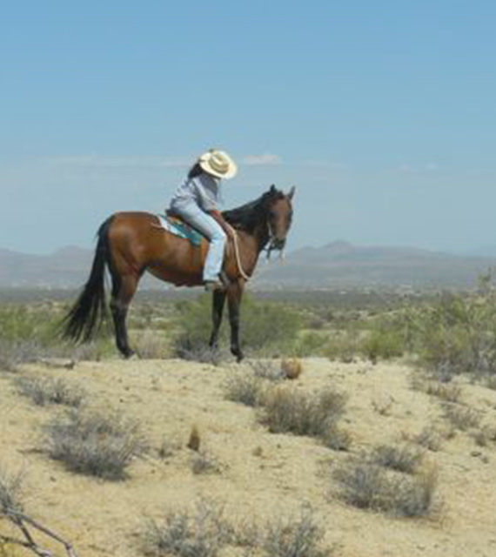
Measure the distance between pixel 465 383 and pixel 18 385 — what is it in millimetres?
7627

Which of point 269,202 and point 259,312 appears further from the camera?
point 259,312

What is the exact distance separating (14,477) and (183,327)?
15.6m

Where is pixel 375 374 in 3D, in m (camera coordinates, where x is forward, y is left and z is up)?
(15.55, -1.82, -1.38)

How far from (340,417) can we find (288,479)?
2.62m

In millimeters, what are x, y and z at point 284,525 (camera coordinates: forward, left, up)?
(8625, -293, -1957)

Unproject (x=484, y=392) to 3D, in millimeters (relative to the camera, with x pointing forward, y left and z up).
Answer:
(15727, -3418, -1643)

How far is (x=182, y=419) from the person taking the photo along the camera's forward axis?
11.2 meters

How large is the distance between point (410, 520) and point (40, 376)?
15.3 feet

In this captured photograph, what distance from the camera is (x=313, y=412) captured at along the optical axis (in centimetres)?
1179

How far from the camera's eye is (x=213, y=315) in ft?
51.0

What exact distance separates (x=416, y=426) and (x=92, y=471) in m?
4.96

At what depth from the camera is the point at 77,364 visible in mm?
13555

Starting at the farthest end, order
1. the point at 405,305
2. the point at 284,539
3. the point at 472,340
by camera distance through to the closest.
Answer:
the point at 405,305, the point at 472,340, the point at 284,539

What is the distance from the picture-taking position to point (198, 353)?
1528 cm

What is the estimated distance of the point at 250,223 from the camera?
1552 centimetres

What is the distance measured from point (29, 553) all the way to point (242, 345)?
55.2 ft

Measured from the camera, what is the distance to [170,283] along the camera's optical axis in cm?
1513

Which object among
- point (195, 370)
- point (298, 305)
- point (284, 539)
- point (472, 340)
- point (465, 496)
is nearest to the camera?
point (284, 539)

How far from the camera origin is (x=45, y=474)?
8969 mm

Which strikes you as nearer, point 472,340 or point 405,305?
point 472,340

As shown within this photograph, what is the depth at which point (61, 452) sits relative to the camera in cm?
930

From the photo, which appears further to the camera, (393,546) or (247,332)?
(247,332)
